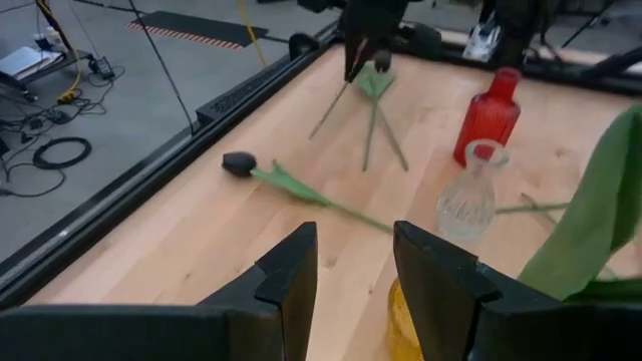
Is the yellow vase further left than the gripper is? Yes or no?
No

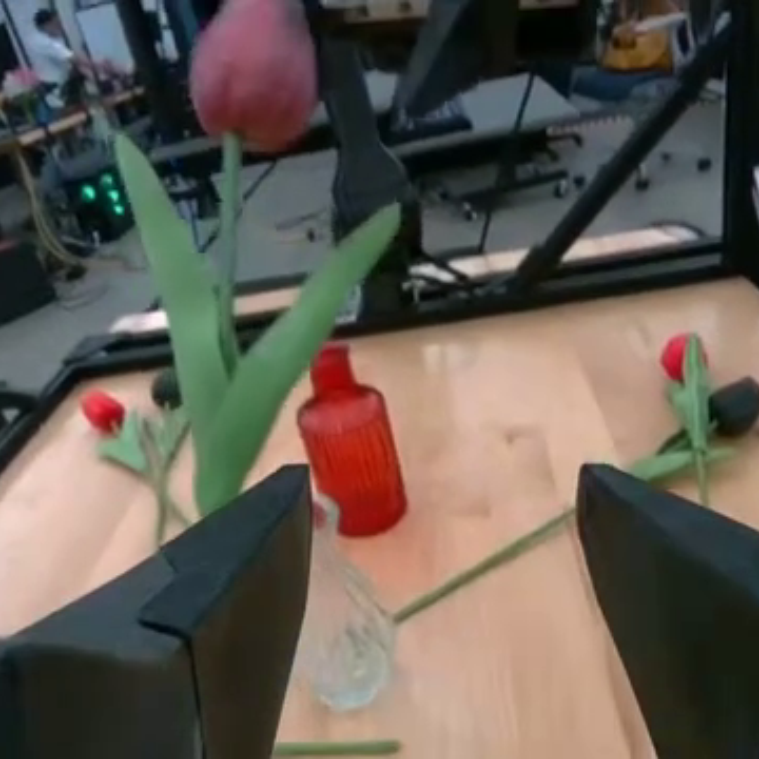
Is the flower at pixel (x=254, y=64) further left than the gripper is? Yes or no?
Yes

